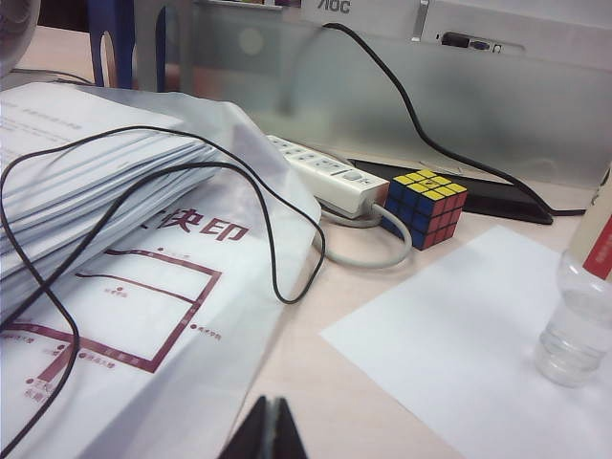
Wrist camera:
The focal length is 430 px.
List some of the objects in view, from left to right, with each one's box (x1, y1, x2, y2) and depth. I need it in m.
stack of papers: [0, 83, 218, 316], 0.289 m
white paper sheet: [0, 83, 181, 166], 0.402 m
white plastic bag: [2, 88, 319, 458], 0.279 m
white power strip: [267, 135, 389, 219], 0.449 m
white paper sheet: [322, 227, 612, 459], 0.332 m
black monitor stand: [351, 160, 553, 225], 0.553 m
rubik's cube: [381, 170, 468, 250], 0.419 m
clear plastic bottle: [535, 171, 612, 387], 0.292 m

